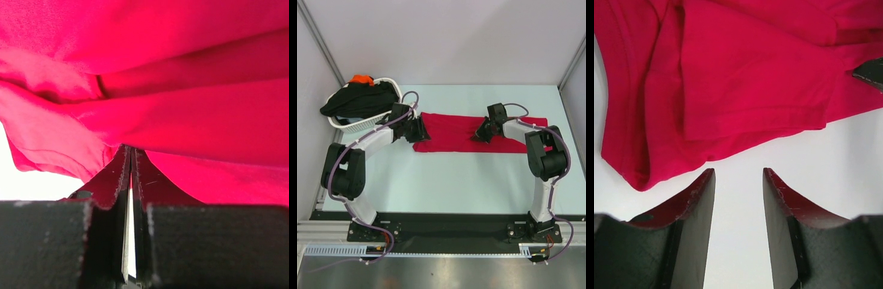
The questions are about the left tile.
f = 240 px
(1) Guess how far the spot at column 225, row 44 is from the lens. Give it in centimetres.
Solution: 11.2 centimetres.
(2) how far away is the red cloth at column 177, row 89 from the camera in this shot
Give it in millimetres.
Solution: 134 millimetres.
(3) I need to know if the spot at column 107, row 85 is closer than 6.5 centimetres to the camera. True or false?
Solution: False.
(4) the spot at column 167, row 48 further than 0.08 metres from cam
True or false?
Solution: True.
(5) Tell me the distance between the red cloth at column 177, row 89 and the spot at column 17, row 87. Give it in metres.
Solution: 0.156 metres.
